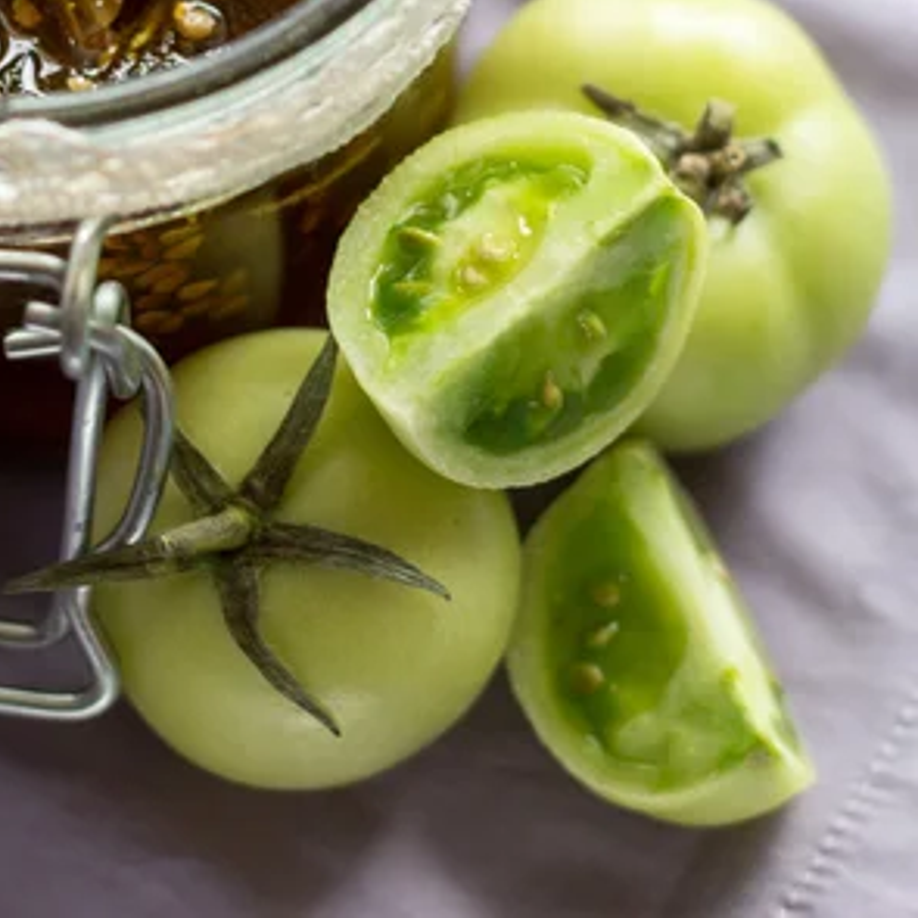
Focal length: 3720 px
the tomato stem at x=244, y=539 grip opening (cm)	4.0
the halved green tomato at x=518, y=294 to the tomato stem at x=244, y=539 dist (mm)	39
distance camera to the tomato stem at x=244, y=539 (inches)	15.1
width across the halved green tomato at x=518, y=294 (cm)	3.9
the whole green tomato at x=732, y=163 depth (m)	0.409
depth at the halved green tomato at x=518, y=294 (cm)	37.6
